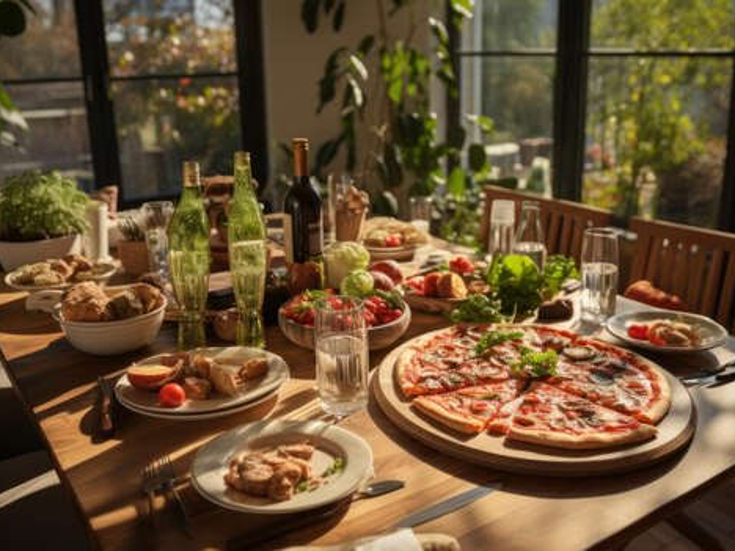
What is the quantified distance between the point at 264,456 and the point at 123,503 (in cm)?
20

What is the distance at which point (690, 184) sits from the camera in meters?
3.35

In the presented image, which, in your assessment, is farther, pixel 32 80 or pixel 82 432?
pixel 32 80

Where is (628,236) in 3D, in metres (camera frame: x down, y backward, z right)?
(-0.18, -3.57, 1.18)

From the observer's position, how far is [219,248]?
220 cm

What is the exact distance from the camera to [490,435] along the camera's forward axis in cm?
123

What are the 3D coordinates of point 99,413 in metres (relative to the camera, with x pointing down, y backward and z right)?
(0.24, -1.37, -0.46)

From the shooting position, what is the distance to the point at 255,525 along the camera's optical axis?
1053 millimetres

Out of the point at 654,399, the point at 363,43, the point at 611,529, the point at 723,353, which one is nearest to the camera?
the point at 611,529

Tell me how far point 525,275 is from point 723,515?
1229 millimetres

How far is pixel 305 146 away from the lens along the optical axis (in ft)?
6.02

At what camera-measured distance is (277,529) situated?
1.03 m

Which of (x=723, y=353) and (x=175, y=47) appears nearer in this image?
(x=723, y=353)

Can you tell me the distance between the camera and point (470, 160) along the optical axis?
434cm

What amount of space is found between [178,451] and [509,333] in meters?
0.68

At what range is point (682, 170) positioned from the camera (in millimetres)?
3379

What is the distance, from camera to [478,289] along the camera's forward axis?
1.94m

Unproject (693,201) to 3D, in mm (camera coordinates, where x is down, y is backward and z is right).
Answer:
(-311, -3337, 1374)

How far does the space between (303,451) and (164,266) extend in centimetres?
105

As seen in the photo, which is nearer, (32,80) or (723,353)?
(723,353)

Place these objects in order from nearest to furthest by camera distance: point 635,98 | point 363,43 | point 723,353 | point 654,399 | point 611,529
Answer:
point 611,529 < point 654,399 < point 723,353 < point 635,98 < point 363,43

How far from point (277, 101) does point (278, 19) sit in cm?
46

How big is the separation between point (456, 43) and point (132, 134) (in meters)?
1.95
